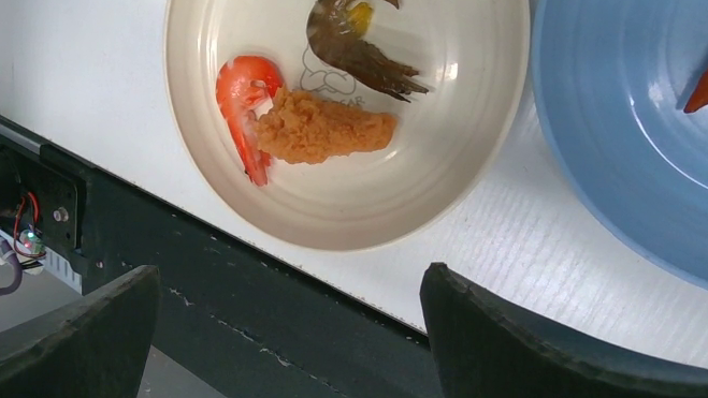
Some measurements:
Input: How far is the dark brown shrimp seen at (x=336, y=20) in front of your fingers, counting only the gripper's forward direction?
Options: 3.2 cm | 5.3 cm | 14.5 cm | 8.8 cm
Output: 14.5 cm
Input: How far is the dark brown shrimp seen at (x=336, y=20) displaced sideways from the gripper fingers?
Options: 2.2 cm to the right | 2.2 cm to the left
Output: 2.2 cm to the right
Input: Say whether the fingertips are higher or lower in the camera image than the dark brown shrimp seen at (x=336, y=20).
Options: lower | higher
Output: lower
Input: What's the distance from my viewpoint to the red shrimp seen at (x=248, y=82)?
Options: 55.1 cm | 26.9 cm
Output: 26.9 cm
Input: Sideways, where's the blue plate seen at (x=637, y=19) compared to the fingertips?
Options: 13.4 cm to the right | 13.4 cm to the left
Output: 13.4 cm to the right
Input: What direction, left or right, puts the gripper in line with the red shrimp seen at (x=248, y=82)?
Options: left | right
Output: left
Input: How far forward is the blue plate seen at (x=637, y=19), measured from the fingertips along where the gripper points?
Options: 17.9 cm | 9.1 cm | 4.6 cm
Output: 9.1 cm
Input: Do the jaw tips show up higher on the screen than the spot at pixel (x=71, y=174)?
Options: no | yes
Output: no
